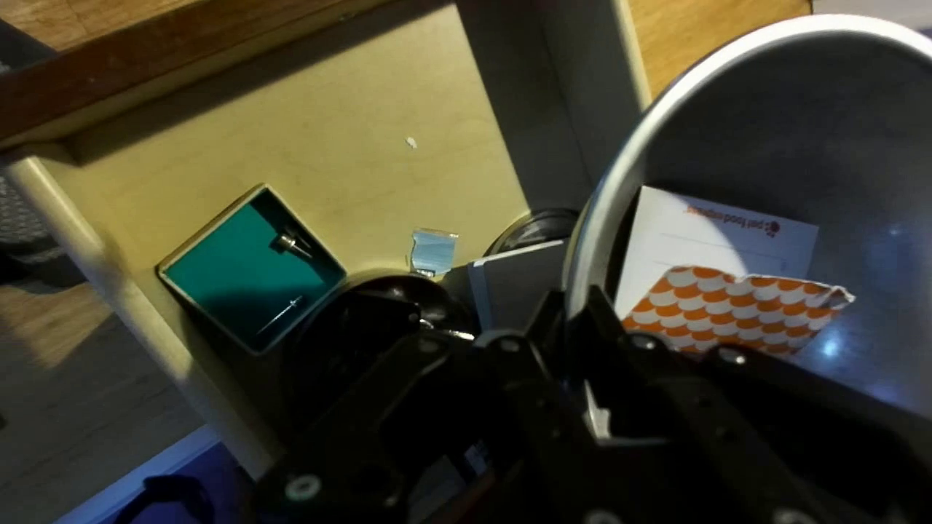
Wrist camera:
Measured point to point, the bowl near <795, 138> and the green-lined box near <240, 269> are 10.4 in apart.
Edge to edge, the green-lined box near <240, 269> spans 2.8 in.
